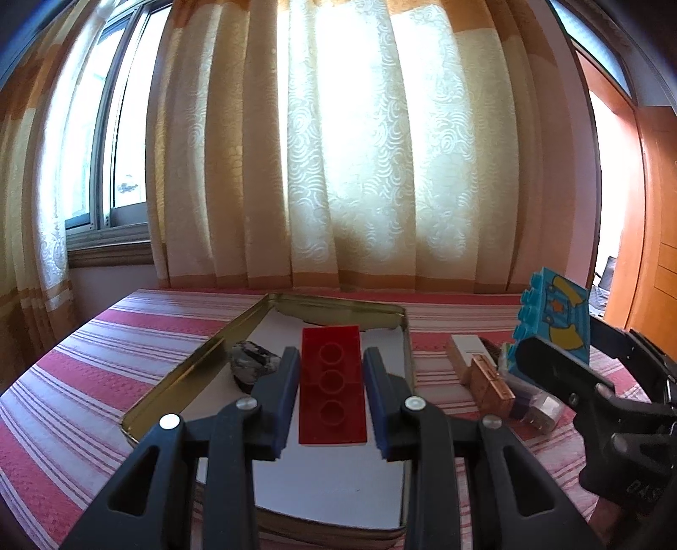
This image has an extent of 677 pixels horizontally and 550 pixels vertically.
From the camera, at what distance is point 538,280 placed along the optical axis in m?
0.115

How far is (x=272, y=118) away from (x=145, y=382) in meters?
0.456

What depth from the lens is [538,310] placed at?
0.100 m

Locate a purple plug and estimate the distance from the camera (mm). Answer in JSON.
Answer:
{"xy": [538, 406], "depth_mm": 173}

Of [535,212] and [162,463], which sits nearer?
[162,463]

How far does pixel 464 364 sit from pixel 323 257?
32.4cm

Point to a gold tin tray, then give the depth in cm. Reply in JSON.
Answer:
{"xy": [191, 368], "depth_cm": 20.6}

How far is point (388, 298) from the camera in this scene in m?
0.501

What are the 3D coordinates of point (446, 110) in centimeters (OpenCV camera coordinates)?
(22.8, -35.5, 38.4)

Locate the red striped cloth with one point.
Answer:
(85, 381)

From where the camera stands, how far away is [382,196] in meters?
0.452

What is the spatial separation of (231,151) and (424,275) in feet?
1.535

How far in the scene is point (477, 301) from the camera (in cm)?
49.5

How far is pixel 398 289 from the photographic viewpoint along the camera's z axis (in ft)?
1.739

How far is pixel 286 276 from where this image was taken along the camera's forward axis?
51.5 cm

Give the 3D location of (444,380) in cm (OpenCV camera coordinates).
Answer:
(12.9, 10.5, 26.2)

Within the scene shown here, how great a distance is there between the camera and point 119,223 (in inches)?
23.92

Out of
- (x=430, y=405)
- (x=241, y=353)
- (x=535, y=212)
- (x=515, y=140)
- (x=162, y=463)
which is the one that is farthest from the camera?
(x=535, y=212)

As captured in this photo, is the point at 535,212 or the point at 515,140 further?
the point at 535,212

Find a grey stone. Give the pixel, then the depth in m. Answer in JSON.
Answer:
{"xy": [254, 360], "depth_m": 0.226}

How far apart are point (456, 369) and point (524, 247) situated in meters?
0.428

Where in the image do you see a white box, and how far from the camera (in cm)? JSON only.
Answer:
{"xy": [466, 347], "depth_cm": 28.2}

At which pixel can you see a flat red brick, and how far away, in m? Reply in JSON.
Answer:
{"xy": [332, 385], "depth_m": 0.117}
